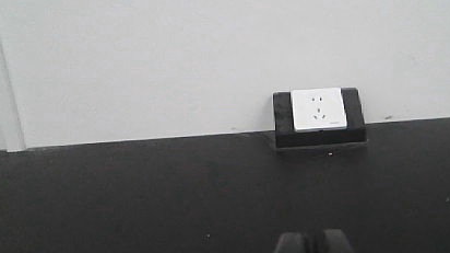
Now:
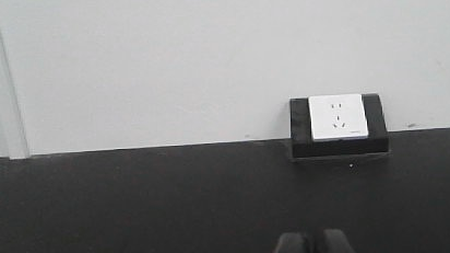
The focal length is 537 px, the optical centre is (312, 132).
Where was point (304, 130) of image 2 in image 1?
[287, 122]
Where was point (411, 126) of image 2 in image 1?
[388, 118]
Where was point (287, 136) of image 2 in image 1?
[271, 128]
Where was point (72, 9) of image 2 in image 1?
[66, 9]
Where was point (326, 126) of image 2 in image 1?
[307, 118]
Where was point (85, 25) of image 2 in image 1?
[79, 24]
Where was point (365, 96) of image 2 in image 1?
[344, 90]
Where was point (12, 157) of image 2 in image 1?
[9, 150]
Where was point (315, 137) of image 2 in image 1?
[297, 128]
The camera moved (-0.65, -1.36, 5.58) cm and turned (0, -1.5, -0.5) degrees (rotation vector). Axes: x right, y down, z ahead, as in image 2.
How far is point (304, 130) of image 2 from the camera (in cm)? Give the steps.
In image 1: (287, 122)
Lens distortion: small
Corrected for the turn = (287, 122) rotated by (0, 1.5, 0.5) degrees = (301, 122)
Shift in y = 122 - 130 = -8 px, too small to triangulate
Depth ≈ 81.1 cm
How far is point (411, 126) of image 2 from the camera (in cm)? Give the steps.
In image 1: (388, 118)
Lens distortion: small
Corrected for the turn = (388, 118) rotated by (0, 1.5, 0.5) degrees = (403, 119)
Shift in x = 403 - 411 = -8 px, too small to triangulate
Depth ≈ 89.6 cm
